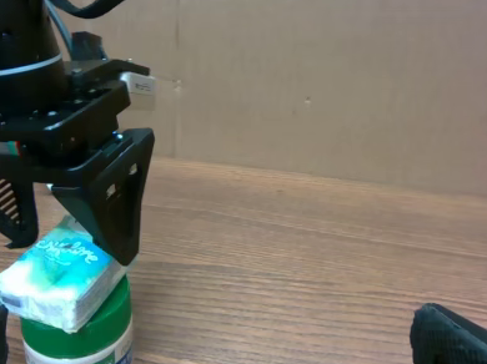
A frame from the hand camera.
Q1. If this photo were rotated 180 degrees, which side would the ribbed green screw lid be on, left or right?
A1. Right.

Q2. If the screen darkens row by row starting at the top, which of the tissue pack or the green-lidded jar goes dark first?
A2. The tissue pack.

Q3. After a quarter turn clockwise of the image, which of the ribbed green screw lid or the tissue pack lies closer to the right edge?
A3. The tissue pack.

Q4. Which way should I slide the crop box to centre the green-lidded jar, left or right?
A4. Left.

